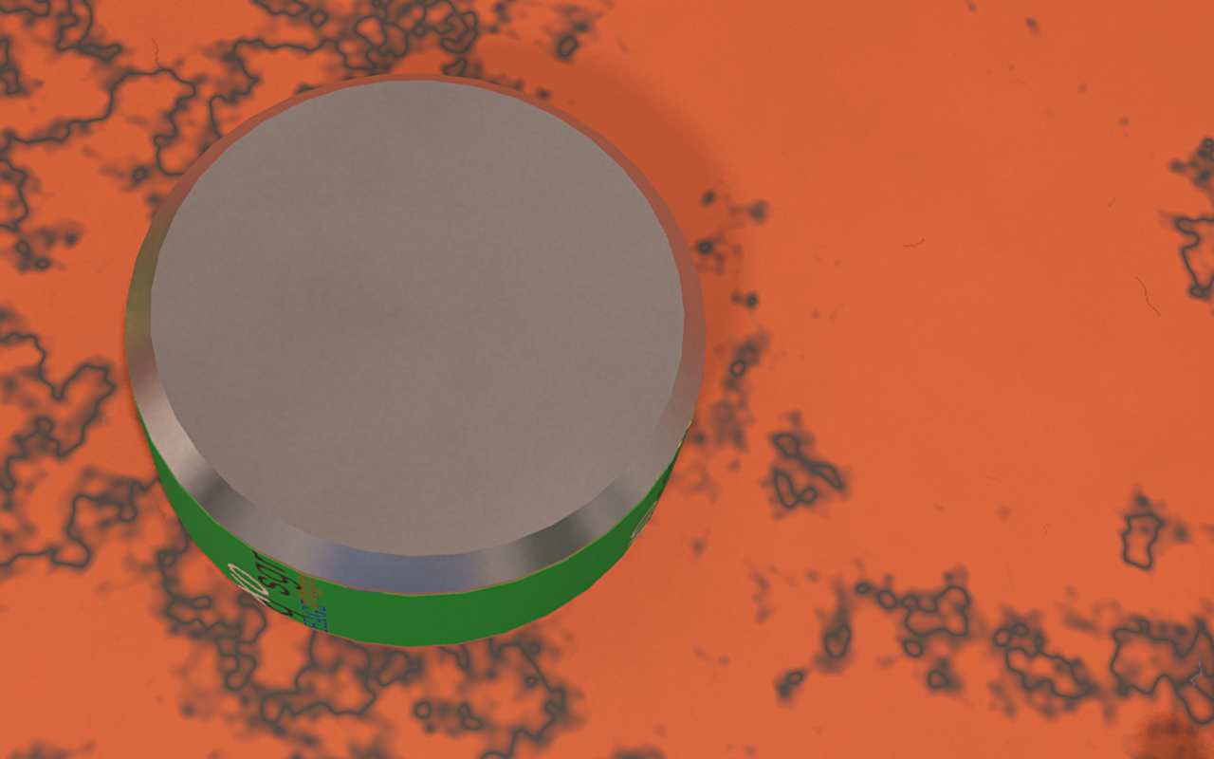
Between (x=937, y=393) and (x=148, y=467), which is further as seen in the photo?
(x=937, y=393)

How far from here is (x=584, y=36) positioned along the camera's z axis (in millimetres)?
326

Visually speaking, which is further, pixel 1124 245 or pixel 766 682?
pixel 1124 245

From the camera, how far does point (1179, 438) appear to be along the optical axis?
306 millimetres

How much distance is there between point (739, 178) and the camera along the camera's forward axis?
317mm

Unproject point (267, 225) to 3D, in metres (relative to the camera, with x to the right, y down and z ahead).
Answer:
(-0.050, -0.023, 0.264)

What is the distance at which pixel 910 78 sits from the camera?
0.330 metres

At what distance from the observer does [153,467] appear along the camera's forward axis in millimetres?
283

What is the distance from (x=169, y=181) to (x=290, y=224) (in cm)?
5.0

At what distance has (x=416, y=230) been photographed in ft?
0.873

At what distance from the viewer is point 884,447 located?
29.9cm

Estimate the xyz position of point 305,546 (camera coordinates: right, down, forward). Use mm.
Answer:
(-41, 23, 246)

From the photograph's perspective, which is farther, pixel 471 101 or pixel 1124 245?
pixel 1124 245

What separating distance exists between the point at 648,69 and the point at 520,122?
0.182 feet

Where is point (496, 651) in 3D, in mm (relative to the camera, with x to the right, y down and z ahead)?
(-17, 42, 277)

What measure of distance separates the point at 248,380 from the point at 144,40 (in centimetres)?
9.1

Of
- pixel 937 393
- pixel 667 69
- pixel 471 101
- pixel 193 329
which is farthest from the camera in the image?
pixel 667 69

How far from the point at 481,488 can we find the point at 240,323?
0.042 m

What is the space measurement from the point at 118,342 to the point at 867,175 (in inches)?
5.21

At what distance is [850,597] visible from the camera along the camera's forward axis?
28.7cm

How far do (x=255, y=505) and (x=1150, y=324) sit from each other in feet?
0.527

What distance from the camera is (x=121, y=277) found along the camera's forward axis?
0.972 ft

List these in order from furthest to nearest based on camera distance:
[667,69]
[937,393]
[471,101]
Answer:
[667,69] > [937,393] > [471,101]
